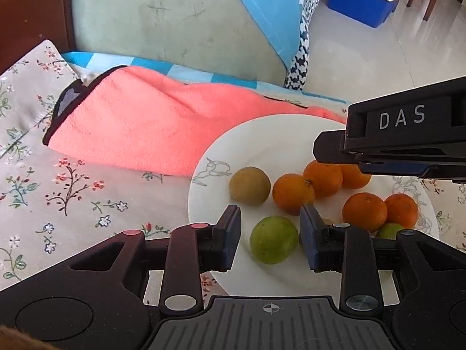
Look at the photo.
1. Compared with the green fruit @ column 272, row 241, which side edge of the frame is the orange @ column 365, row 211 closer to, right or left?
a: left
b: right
b
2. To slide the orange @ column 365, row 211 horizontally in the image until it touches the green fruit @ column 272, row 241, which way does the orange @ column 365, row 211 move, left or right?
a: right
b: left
b
